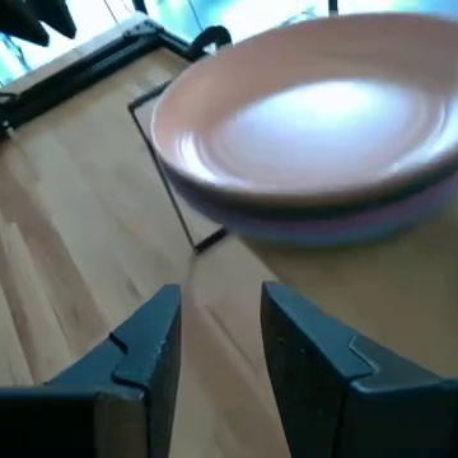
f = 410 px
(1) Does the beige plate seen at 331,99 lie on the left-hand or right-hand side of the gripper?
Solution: Right, as far as I can tell.
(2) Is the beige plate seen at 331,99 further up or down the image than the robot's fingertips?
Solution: In the image, the beige plate seen at 331,99 appears further up.
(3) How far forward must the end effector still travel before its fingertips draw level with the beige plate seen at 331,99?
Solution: Approx. 198 millimetres.
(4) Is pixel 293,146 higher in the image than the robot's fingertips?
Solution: Yes.
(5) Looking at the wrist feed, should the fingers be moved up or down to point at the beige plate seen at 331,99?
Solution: That's a move up.
